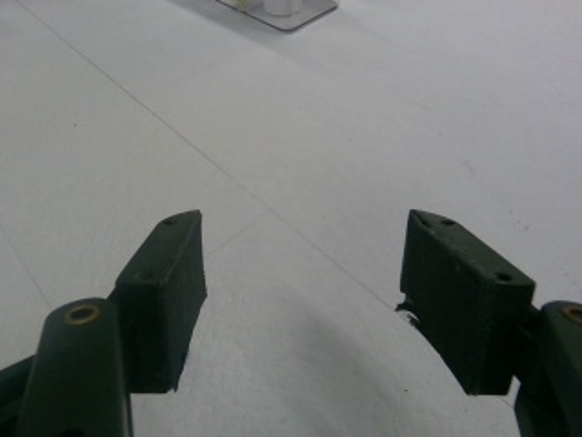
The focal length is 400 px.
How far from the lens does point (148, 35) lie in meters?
0.27

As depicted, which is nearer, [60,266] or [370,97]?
[60,266]

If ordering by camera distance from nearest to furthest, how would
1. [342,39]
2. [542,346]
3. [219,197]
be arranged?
[542,346] < [219,197] < [342,39]

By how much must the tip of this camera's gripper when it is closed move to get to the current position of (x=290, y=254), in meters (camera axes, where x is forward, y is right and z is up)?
(0.048, -0.003, -0.006)

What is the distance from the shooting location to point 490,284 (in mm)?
72

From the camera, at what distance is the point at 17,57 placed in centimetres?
25.0

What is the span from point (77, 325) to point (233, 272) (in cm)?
9.3

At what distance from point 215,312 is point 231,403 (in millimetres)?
32

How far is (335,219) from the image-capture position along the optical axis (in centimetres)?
17.2

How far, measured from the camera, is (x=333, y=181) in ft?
0.61

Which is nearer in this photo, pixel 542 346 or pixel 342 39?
pixel 542 346

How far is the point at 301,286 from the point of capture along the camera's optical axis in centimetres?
15.2

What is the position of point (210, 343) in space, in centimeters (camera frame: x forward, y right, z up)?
(13.7, -2.9, -4.4)

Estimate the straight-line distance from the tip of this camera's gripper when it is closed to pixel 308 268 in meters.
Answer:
0.05

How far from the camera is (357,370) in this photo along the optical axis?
133 millimetres

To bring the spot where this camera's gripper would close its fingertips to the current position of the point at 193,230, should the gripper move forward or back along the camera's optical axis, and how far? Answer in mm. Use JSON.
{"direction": "back", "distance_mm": 20}

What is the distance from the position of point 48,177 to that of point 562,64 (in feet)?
0.98

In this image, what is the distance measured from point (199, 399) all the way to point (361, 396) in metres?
0.05

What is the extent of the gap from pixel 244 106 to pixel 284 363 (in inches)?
5.61

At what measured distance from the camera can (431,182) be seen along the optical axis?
18.7 cm

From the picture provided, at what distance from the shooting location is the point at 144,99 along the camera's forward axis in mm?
223

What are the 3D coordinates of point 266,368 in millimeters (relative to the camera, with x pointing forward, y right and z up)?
(133, -8, -51)

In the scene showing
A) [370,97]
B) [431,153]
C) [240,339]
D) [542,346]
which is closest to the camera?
[542,346]

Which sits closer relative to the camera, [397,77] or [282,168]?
[282,168]

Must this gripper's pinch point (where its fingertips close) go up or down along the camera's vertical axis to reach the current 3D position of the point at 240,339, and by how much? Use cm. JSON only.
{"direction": "down", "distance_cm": 3.4}

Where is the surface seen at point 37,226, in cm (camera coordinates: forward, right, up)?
(16.6, -11.1, -0.4)

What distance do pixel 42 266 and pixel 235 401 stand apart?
96 millimetres
